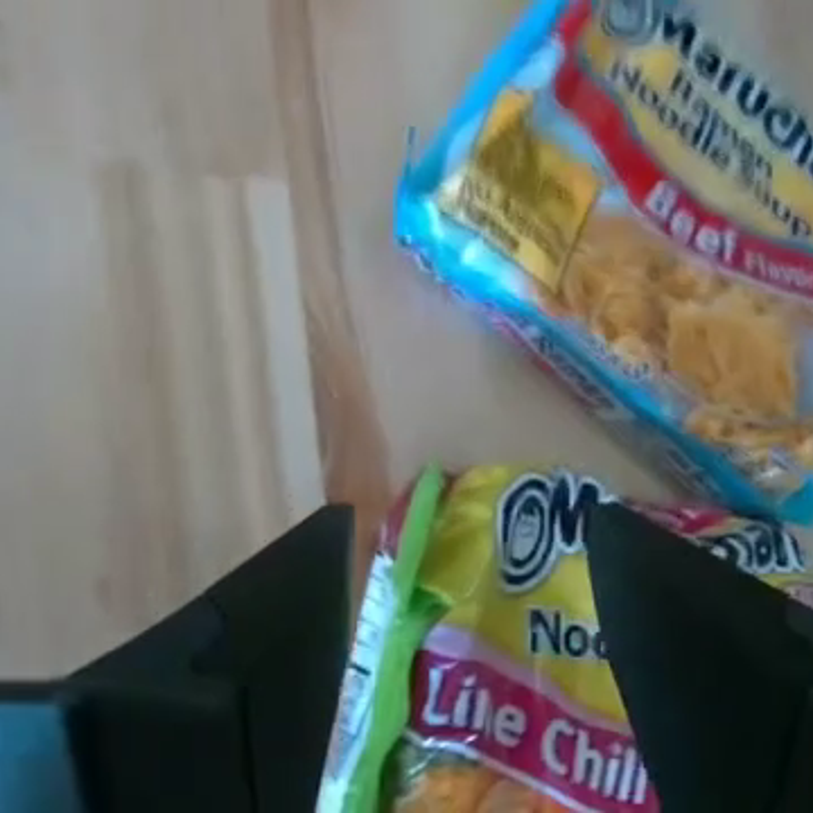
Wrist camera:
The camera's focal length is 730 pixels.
Quick one: lateral offset from the jaws to the blue beef packet at x=637, y=249? A rough figure will do.

That's 4 cm to the right.

Which way and how far, horizontally and vertically, to line the fingers up with the lime chili packet at x=525, y=676? A rough figure will do.

Correction is 1 cm to the right and 4 cm down.

How far does the TCP still need to travel forward to reach the level of the blue beef packet at x=637, y=249? A rough figure will do.

About 7 cm along the axis.

